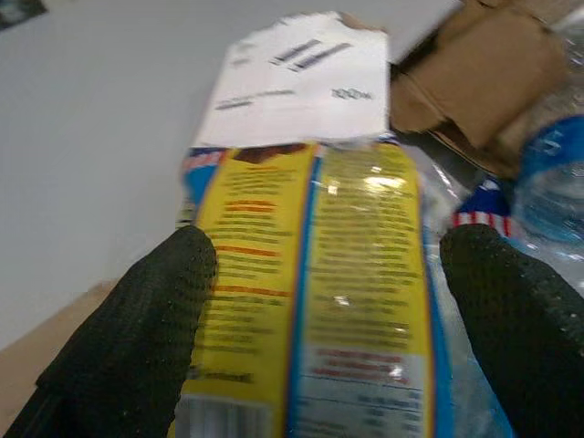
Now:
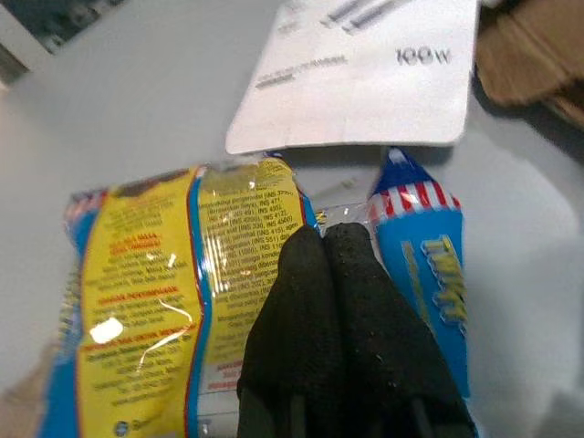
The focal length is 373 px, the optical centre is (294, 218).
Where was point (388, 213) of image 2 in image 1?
moved
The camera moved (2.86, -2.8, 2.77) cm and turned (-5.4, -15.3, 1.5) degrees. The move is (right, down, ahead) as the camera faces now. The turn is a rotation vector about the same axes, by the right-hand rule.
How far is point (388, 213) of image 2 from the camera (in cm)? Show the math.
Same point in image 1: it moved, so can't triangulate
Depth by eye ≈ 11.7 cm
